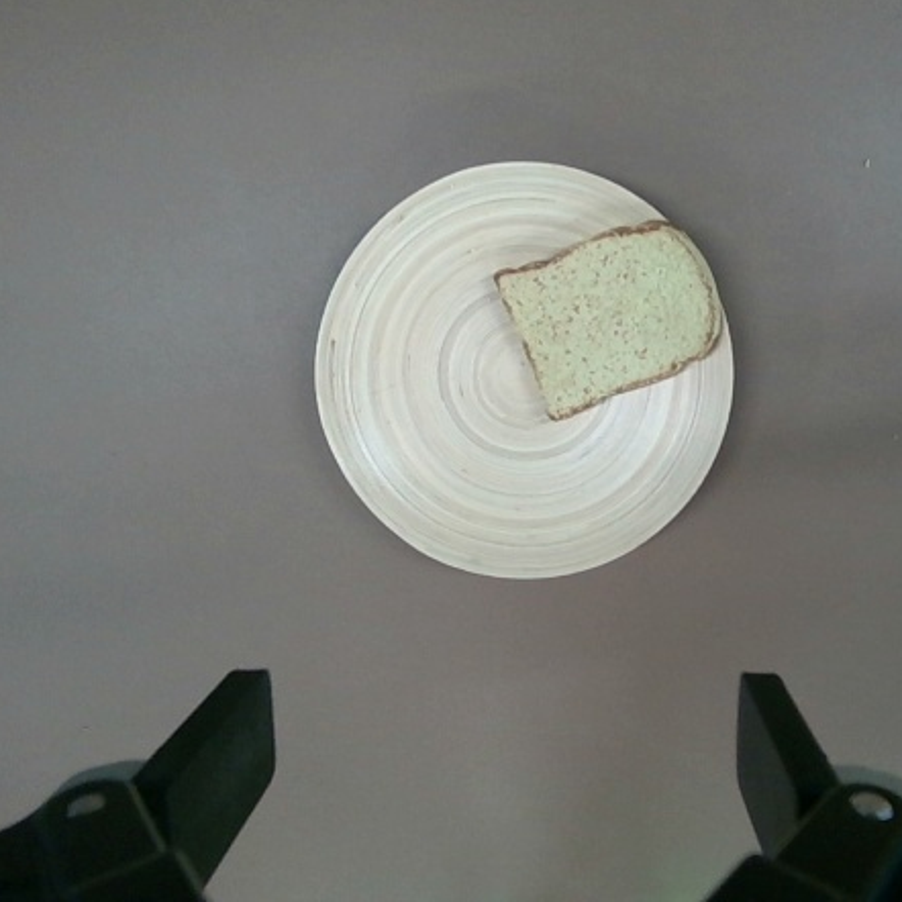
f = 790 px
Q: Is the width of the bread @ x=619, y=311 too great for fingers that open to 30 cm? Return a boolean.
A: False
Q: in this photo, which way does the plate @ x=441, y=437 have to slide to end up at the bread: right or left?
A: right
